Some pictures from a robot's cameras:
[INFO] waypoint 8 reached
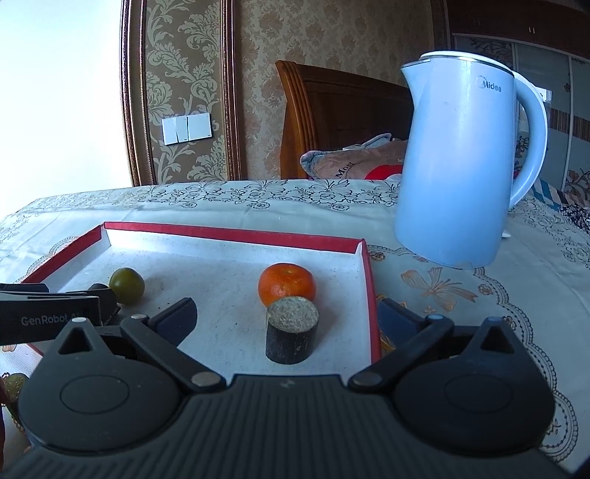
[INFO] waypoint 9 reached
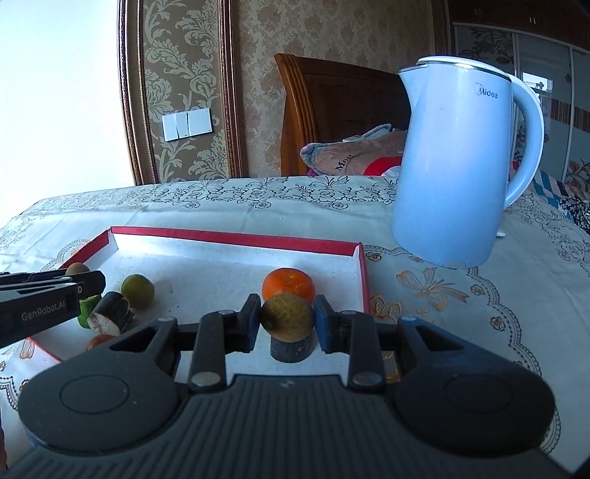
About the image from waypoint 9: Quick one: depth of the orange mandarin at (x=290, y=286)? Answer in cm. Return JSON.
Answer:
{"value_cm": 21.2}
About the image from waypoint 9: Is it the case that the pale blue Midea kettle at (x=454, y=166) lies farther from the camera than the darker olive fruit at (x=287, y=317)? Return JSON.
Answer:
{"value": true}
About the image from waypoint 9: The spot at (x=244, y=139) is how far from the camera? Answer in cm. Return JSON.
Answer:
{"value_cm": 104.8}
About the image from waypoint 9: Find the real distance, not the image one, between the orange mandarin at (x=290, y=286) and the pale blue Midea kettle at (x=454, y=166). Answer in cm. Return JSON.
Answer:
{"value_cm": 20.3}
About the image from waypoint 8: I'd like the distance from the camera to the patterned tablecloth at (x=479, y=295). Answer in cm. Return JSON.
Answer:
{"value_cm": 21.1}
